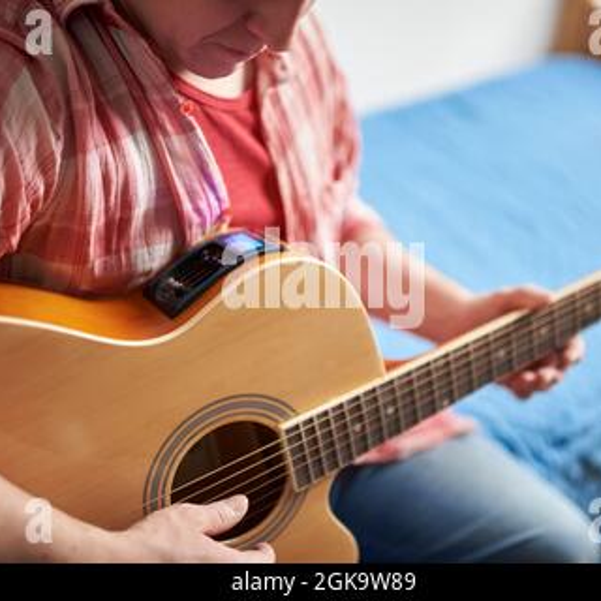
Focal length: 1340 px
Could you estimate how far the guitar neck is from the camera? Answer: Approx. 1.27 meters.
